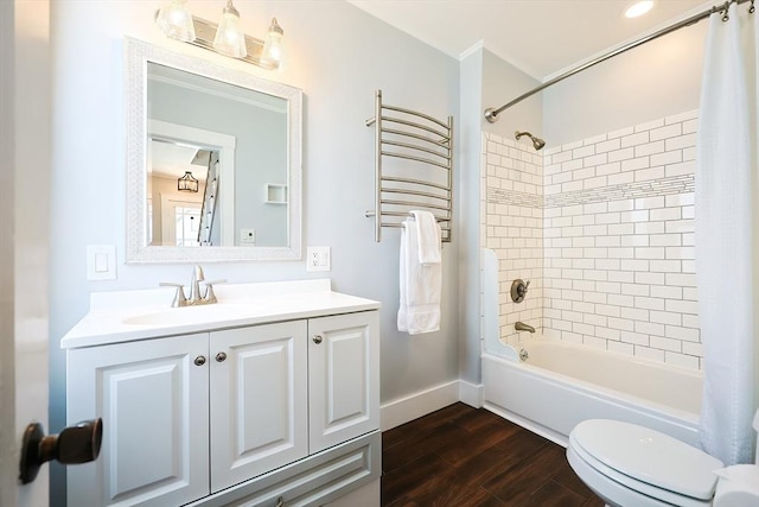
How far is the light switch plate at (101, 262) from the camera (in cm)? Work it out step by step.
Edges: (101, 244), (101, 280)
True size ≈ 13.1 cm
Size in pixels = 280 − 244 = 36 px
Focal length ≈ 320 px
Distance from the camera = focal length × true size ÷ size in pixels = 320 × 13.1 ÷ 36 = 116.4 cm
